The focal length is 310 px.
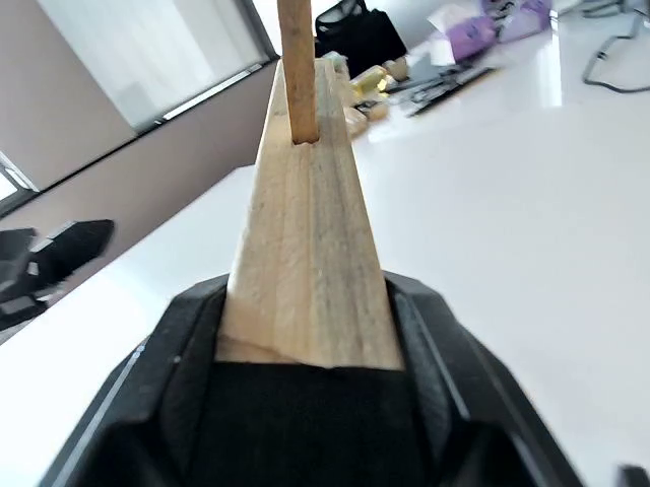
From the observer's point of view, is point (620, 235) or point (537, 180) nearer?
point (620, 235)

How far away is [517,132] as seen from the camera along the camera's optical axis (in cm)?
41.1

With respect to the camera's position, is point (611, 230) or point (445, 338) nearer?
point (445, 338)

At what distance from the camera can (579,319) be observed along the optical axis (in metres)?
0.195

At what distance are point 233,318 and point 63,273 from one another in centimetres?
22.0

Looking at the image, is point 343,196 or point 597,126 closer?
point 343,196

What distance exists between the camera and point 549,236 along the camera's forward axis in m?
0.255

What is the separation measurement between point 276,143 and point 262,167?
1.5 centimetres

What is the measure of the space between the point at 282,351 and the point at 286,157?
0.075 m

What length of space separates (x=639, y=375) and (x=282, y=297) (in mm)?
200

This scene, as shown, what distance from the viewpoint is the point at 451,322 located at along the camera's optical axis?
0.209 ft

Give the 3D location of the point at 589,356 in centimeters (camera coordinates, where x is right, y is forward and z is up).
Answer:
(15.6, 17.6, -5.5)

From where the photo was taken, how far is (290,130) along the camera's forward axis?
12.6 centimetres

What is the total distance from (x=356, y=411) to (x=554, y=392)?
0.555 ft

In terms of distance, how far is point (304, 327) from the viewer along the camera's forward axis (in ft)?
0.236

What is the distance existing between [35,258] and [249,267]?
214mm

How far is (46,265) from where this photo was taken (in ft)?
0.705

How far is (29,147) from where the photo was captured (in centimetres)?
104.4

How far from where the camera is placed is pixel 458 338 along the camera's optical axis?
0.198 ft

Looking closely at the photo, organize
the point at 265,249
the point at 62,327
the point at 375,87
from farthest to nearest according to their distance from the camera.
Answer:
the point at 375,87 → the point at 62,327 → the point at 265,249

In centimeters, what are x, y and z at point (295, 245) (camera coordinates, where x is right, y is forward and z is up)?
(-0.6, 8.8, 0.5)

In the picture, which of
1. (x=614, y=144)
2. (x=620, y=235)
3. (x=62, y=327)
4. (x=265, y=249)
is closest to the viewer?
(x=265, y=249)

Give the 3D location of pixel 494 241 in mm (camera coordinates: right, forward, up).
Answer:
(159, 278, 17)
